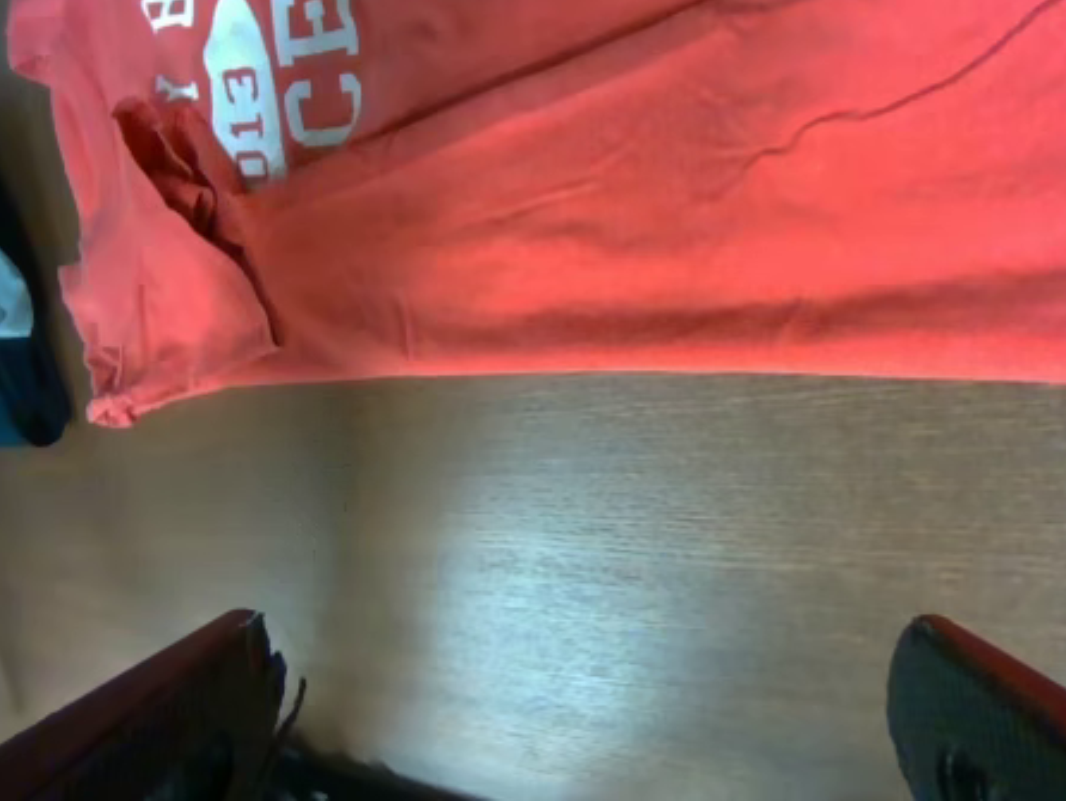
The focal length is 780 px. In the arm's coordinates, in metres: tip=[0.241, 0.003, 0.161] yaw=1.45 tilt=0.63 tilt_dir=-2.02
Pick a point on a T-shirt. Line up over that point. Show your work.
T-shirt: pixel (964, 159)
Spot straight below the gripper: (905, 379)
Gap right in the image ≈ 0.009 m
Gap up in the image ≈ 0.062 m
Image right, in the arm's axes = (cos(yaw), sin(yaw)) = (cos(1.45), sin(1.45)) = (0.121, 0.993)
Image up, in the arm's axes = (-sin(yaw), cos(yaw)) = (-0.993, 0.121)
Move = gap right × image right + gap up × image up = 0.009 × (0.121, 0.993) + 0.062 × (-0.993, 0.121) = (-0.060, 0.016) m
New position = tip + move = (0.241, 0.003) + (-0.060, 0.016) = (0.181, 0.019) m
Length of the move = √((-0.060)² + 0.016²) = 0.062 m
Lined up already (within 0.02 m)? 0.062 ≥ 0.02, so no
